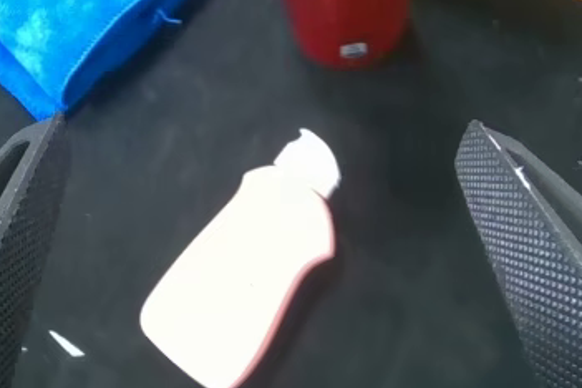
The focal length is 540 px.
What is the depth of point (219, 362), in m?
0.223
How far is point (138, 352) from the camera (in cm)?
26.0
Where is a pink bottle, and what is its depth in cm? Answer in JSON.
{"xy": [244, 281], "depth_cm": 22.9}
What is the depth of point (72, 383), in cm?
26.5
